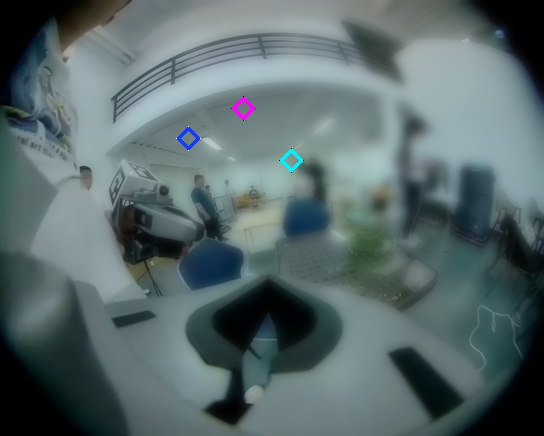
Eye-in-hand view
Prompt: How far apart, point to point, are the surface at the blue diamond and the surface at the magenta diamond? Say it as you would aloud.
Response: six feet

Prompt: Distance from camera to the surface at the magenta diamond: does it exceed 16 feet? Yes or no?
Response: no

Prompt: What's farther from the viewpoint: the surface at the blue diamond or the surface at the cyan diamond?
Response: the surface at the cyan diamond

